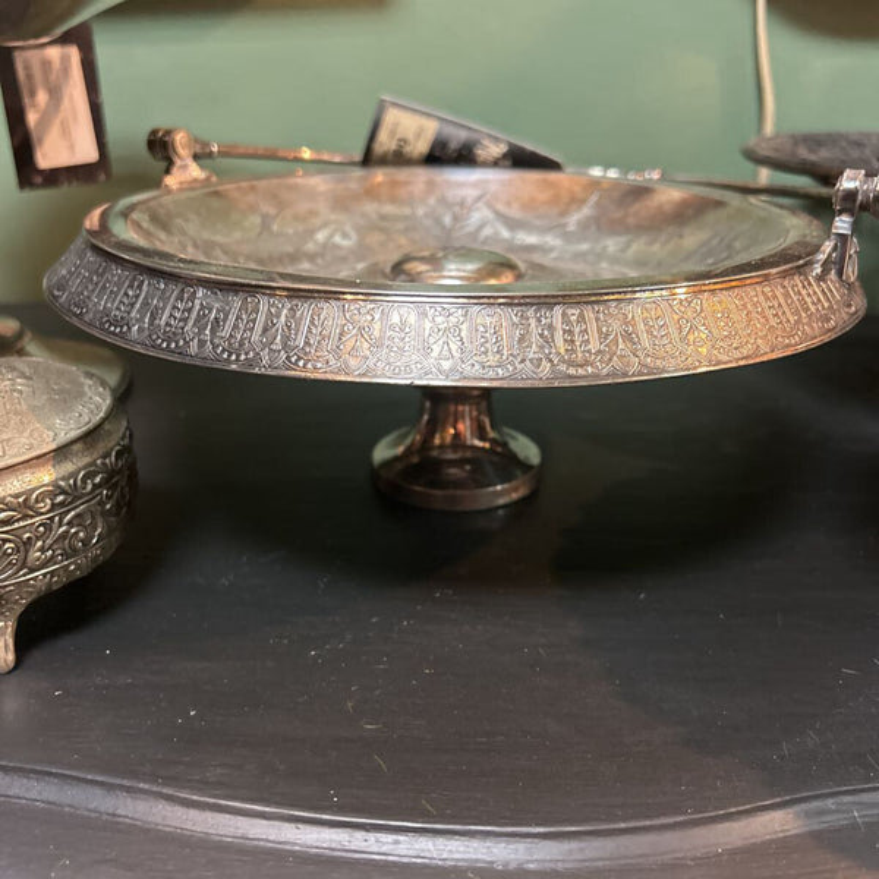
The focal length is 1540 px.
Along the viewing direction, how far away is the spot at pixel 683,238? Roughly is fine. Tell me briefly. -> 512 millimetres or so.
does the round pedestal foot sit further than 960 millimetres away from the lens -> No.
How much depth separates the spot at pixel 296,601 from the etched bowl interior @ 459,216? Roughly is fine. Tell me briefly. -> by 109 millimetres
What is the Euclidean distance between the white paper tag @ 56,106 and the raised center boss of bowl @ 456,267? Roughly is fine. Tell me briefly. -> Approximately 166 millimetres.
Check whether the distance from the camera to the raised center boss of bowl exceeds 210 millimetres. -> Yes.
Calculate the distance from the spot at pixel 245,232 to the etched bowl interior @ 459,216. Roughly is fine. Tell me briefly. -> approx 83 millimetres
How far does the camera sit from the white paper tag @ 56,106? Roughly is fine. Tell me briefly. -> I'd say 547 millimetres.
